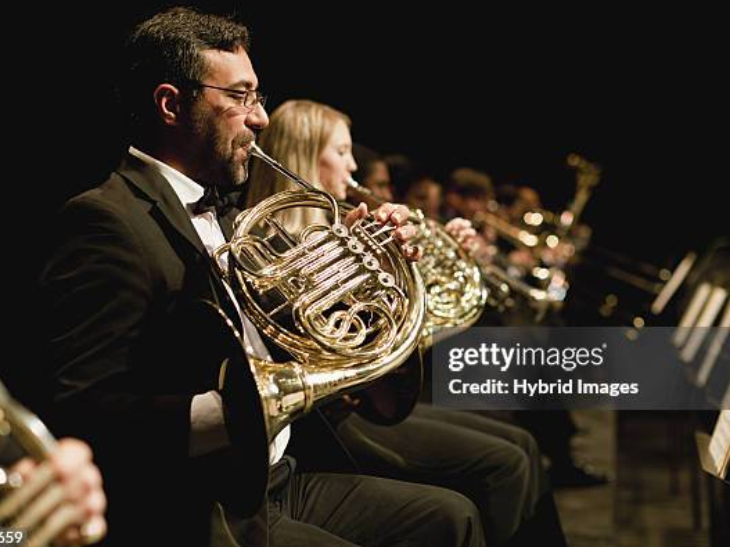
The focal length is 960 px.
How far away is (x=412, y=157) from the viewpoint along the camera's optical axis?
21.2ft

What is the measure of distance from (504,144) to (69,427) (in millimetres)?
6011

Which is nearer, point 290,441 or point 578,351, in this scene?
point 290,441

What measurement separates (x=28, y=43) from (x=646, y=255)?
19.9 ft

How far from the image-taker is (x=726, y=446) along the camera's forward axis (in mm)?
2052

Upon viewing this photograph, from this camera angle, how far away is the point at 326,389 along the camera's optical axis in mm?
1571

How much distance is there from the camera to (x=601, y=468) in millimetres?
4428

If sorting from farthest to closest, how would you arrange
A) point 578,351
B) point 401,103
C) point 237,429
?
1. point 401,103
2. point 578,351
3. point 237,429

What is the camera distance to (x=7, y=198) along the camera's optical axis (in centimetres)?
263

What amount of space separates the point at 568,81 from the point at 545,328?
3.05 m

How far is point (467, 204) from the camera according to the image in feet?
17.7

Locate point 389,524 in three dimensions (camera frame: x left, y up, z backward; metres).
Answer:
(-0.05, -0.51, -1.94)

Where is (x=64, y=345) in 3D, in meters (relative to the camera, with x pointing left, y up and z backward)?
(0.47, -0.11, -1.50)

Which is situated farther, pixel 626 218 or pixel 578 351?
pixel 626 218

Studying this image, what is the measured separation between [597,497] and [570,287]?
1.92 m

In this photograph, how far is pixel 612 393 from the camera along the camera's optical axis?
437cm

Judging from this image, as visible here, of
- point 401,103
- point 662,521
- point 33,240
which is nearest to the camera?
point 33,240

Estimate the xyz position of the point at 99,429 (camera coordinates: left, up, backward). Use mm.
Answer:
(415, -244, -1487)

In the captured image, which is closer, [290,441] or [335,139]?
[290,441]

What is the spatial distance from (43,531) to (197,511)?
0.70 m

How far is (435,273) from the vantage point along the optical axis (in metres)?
2.91

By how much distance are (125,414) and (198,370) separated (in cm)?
16

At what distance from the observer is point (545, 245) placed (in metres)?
6.21
